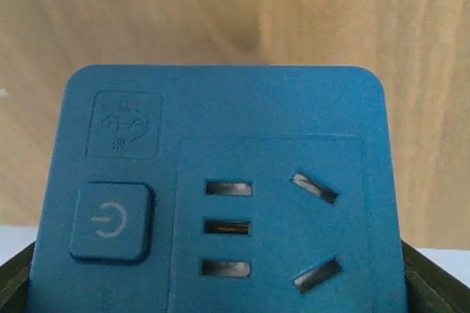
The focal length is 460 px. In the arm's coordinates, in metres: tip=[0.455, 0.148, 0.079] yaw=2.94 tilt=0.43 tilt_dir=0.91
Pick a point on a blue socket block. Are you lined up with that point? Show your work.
Blue socket block: pixel (219, 238)
Spot straight below the gripper: (258, 55)
Offset right in the image ≈ 0.002 m
Offset up in the image ≈ 0.025 m, ignoring height (the point only appears below the landing spot because of the viewpoint)
Image right, in the arm's axes = (cos(yaw), sin(yaw)) = (cos(2.94), sin(2.94)) = (-0.980, 0.200)
Image up, in the arm's axes = (-sin(yaw), cos(yaw)) = (-0.200, -0.980)
Move = offset right * image right + offset up * image up = 0.002 * (-0.980, 0.200) + 0.025 * (-0.200, -0.980) = (-0.007, -0.024) m
Target = tip + move = (0.455, 0.148) + (-0.007, -0.024) = (0.448, 0.124) m
Distance to move = sqrt((-0.007)^2 + (-0.024)^2) = 0.025 m
Lined up (within 0.02 m)? 0.025 >= 0.02, so no
